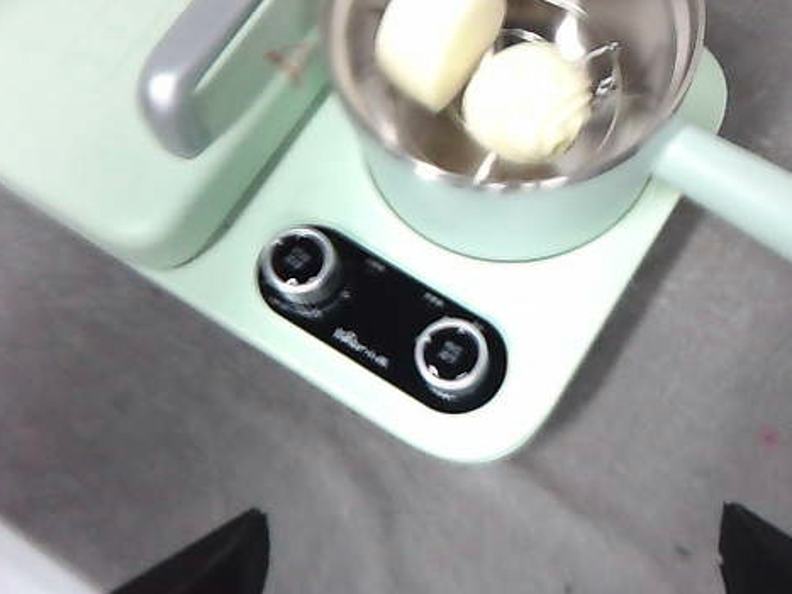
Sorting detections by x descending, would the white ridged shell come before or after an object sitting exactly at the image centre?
before
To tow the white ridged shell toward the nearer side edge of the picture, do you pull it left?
no
